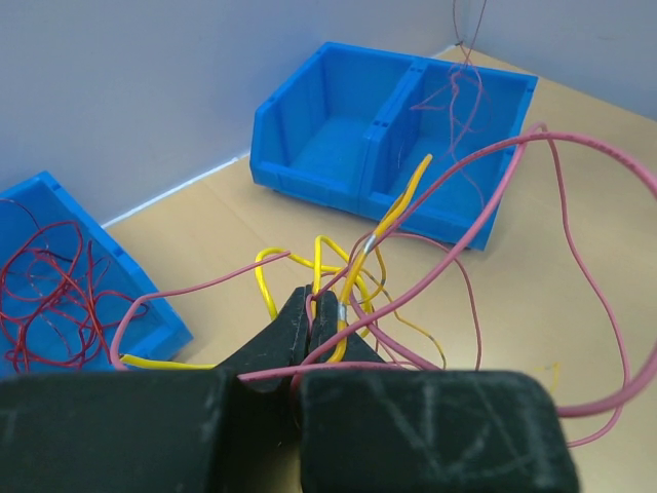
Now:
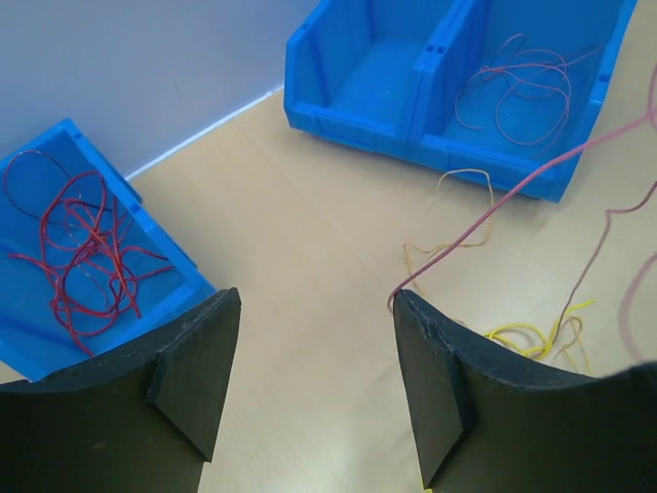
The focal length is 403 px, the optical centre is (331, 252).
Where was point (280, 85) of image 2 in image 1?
[246, 151]
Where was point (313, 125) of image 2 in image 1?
[277, 185]
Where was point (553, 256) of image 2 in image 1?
[486, 293]
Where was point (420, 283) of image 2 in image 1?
[376, 320]
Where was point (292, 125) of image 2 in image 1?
[255, 182]
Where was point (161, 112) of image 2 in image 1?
[133, 170]
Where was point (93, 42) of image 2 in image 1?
[79, 106]
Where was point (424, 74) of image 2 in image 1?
[371, 142]
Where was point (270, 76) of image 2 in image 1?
[237, 144]
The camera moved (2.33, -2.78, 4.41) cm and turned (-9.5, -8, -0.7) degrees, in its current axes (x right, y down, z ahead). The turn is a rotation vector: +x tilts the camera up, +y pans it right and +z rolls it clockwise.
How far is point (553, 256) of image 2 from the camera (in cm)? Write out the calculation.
In image 1: (486, 293)
Lens distortion: small
Corrected for the turn = (486, 293) rotated by (9.5, 8, 0.7) degrees = (554, 229)
Parallax in y = 229 - 256 = -27 px
Pixels from centre = 229 - 252 = -23 px
Depth = (focal length · move down - pixels from centre · move ahead) / parallax = (403 · (-2.78) - (-23) · 4.41) / (-27) = (-1120.34 - (-101.43)) / (-27) = -1018.91 / (-27) = 37.7 cm
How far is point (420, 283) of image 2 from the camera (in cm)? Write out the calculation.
In image 1: (376, 320)
Lens distortion: small
Corrected for the turn = (376, 320) rotated by (9.5, 8, 0.7) degrees = (433, 254)
Parallax in y = 254 - 283 = -29 px
Pixels from centre = 254 - 252 = 2 px
Depth = (focal length · move down - pixels from centre · move ahead) / parallax = (403 · (-2.78) - 2 · 4.41) / (-29) = (-1120.34 - 8.82) / (-29) = -1129.16 / (-29) = 38.9 cm
